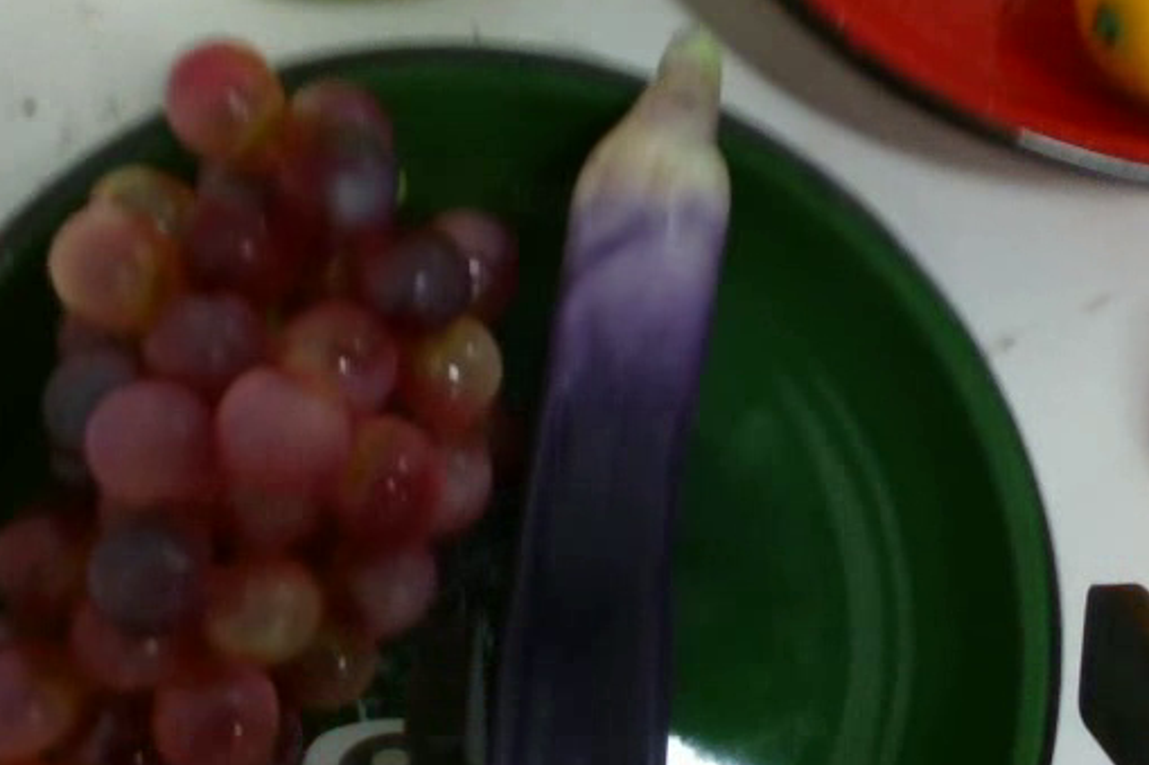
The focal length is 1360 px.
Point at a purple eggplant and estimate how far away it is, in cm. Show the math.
Location: (588, 662)
Edges: (541, 422), (687, 437)
Apparent size = √((687 - 541)² + (437 - 422)²) = 147 px
Physical size ≈ 2.8 cm
Distance = focal length × physical size / apparent size = 1360 × 2.8 / 147 = 25.9 cm
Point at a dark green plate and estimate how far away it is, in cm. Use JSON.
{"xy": [867, 635], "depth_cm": 28.5}
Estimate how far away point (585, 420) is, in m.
0.255
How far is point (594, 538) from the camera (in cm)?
25.3
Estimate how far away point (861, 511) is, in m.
0.284
